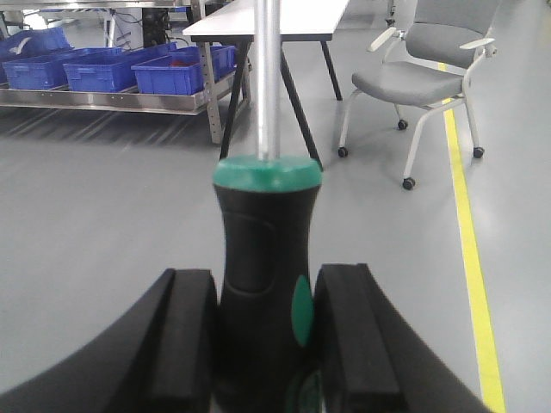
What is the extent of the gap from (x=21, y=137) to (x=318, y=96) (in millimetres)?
2045

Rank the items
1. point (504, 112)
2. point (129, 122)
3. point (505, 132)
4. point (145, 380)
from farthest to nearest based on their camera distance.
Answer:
point (129, 122) → point (504, 112) → point (505, 132) → point (145, 380)

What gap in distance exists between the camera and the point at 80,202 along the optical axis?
2114mm

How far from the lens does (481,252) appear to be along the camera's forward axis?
5.296ft

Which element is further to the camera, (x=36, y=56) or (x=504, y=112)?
(x=36, y=56)

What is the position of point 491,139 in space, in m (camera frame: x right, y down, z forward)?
(1.222, -0.261, 2.349)

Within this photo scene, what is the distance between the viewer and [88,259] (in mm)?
1739

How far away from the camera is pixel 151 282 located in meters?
1.597

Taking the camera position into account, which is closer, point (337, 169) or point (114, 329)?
point (114, 329)

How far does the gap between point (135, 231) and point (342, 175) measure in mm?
1025

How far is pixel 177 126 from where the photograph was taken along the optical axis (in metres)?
2.817

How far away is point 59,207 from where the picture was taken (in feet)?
6.850

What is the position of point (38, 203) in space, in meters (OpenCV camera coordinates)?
(-1.138, 0.080, 2.134)

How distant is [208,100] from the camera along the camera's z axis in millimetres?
2356

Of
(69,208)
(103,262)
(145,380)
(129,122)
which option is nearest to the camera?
(145,380)

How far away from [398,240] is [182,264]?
0.855 m

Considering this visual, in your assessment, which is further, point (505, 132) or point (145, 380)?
point (505, 132)

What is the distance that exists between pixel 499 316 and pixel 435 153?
108.7 centimetres

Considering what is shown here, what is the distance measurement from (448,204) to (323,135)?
905 mm

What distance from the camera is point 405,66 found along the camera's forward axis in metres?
2.159

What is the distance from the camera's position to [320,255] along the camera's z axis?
166.5 cm

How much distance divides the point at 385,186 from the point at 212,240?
86.4cm

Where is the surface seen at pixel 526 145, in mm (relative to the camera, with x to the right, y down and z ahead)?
(1362, -219, 2263)
